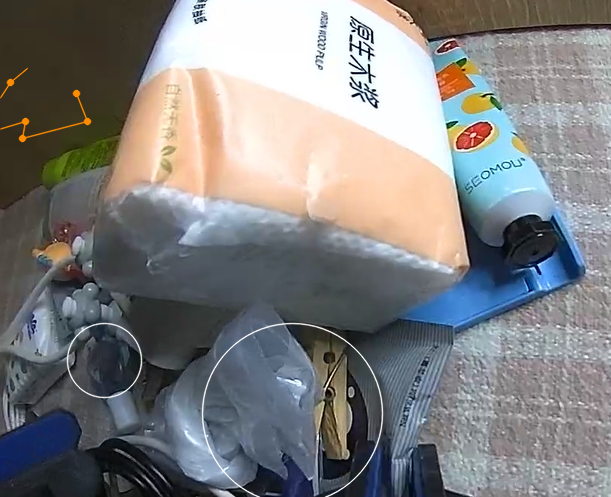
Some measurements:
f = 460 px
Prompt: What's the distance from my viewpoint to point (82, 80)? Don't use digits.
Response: Twenty-six centimetres.

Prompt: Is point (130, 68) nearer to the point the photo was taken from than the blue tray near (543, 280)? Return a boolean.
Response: False

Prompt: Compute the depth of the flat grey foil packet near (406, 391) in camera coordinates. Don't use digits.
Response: Fifteen centimetres.

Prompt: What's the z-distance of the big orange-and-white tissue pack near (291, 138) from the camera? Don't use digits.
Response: Ten centimetres.

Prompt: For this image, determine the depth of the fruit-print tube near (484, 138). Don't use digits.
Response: Fifteen centimetres.

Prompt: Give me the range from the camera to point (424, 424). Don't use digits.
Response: Fourteen centimetres.

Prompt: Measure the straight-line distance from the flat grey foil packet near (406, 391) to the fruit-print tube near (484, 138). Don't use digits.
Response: Nine centimetres.

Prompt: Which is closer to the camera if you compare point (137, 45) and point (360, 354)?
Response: Point (360, 354).

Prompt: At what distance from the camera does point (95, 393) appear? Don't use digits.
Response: Twenty-five centimetres.

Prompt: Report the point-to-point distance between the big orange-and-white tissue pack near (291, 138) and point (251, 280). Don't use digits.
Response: Four centimetres.

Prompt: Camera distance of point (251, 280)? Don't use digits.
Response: Twelve centimetres.

